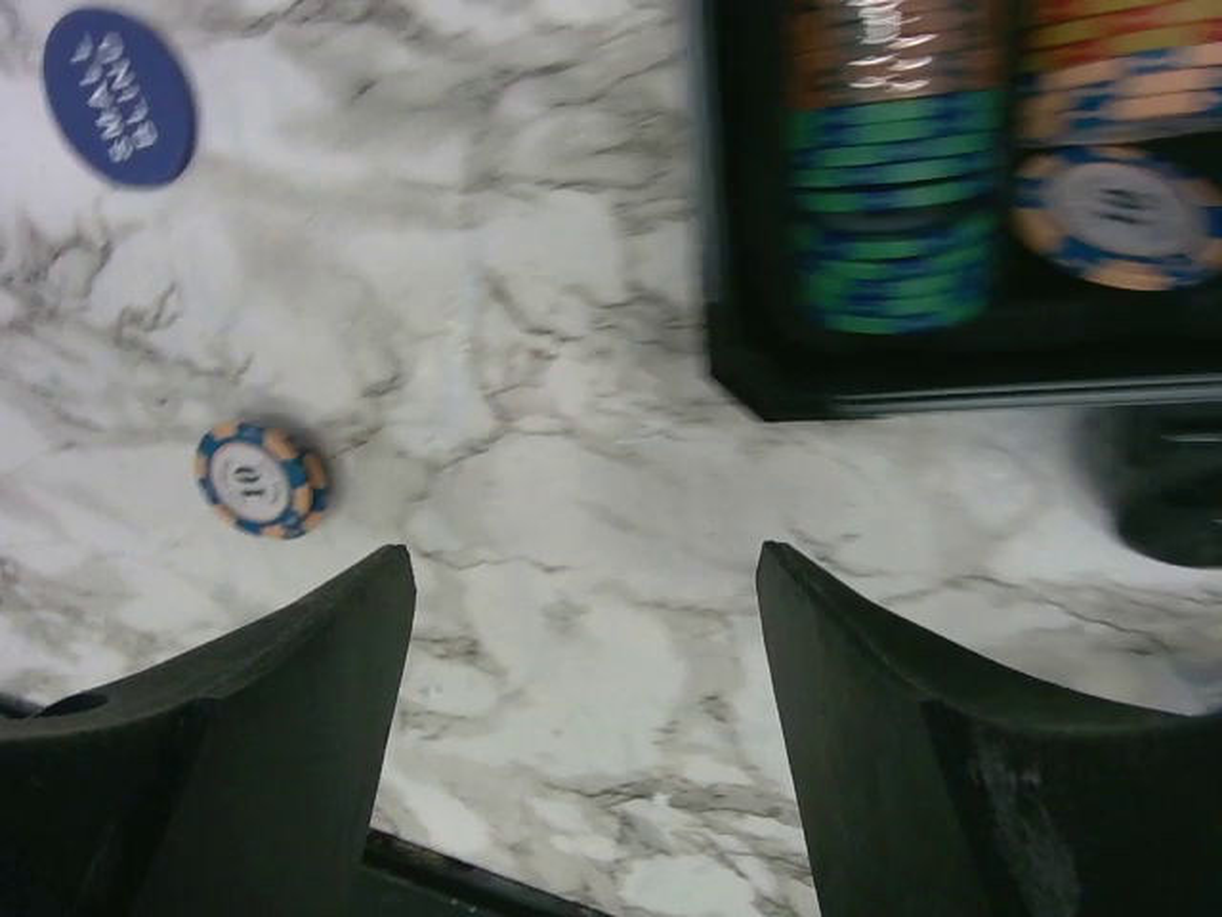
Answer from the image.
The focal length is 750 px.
the poker chip at (264, 486) width estimate (m):
0.04
viewer distance to the blue disc at (117, 85) (m):
0.21
